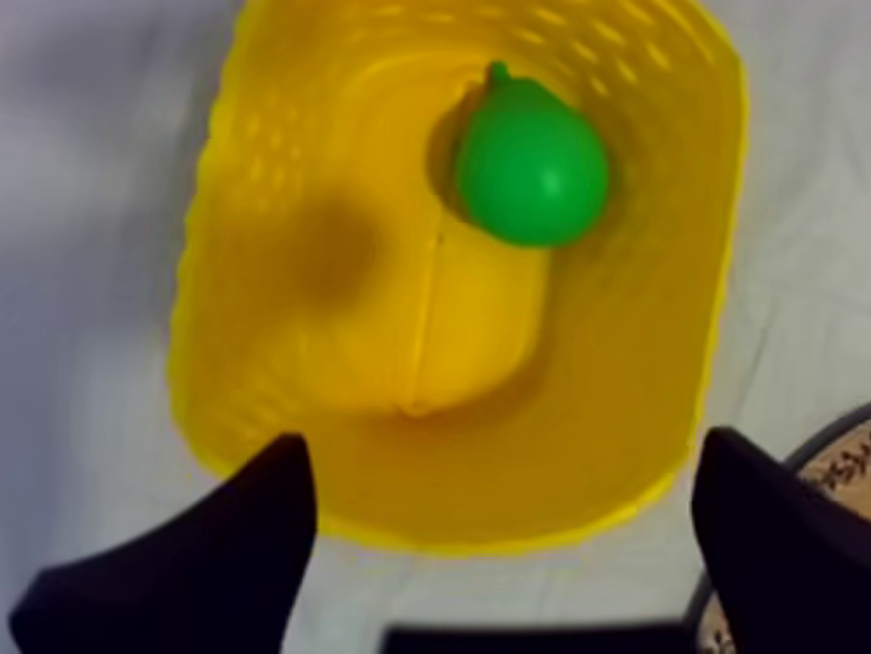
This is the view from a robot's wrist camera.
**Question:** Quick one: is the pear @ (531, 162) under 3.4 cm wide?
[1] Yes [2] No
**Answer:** [2]

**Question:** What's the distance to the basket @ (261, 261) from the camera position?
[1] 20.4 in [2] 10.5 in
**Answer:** [2]

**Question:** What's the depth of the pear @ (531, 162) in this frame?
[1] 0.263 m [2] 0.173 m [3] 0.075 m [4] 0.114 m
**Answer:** [1]

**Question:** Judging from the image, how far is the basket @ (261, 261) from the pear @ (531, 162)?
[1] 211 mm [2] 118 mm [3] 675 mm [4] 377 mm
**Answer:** [2]

